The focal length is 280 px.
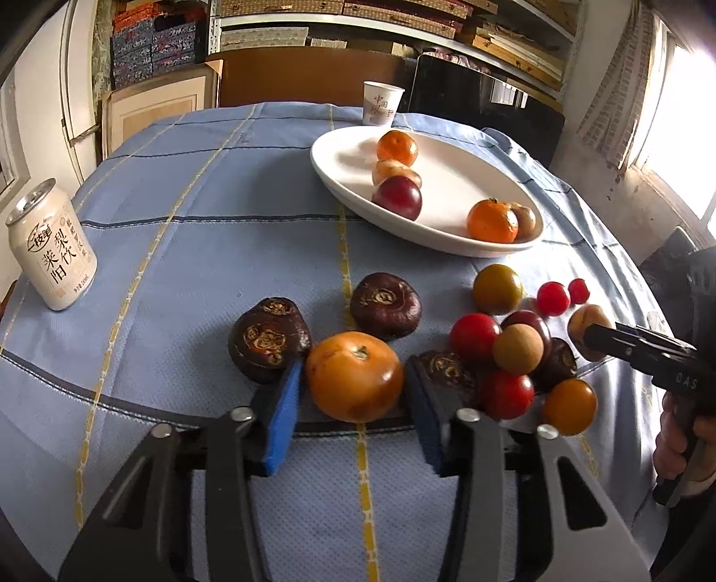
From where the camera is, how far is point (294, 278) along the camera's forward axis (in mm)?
181

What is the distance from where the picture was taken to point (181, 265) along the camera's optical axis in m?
0.173

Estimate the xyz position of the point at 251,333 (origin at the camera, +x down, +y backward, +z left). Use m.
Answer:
(0.019, -0.129, 0.051)

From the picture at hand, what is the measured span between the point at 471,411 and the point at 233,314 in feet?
0.455

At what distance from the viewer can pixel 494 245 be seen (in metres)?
0.177

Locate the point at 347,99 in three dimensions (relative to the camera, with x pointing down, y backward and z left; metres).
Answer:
(-0.886, -1.021, 0.033)

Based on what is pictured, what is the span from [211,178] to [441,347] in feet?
0.905

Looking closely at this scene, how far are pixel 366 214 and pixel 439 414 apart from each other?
0.155 meters

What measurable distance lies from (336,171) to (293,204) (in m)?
0.064

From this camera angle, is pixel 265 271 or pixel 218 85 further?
pixel 218 85

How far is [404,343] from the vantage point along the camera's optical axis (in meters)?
0.162

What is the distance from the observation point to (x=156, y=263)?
0.171 m

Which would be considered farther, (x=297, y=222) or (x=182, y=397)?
(x=297, y=222)

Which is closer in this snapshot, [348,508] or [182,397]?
[348,508]

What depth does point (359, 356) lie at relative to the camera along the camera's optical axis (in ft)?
0.374

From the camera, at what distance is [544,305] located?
19.1 cm

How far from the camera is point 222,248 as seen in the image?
0.188 metres

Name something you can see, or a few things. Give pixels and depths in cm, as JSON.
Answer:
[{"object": "desk", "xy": [214, 268], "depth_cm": 17.5}, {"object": "orange persimmon", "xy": [354, 377], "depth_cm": 10.7}]
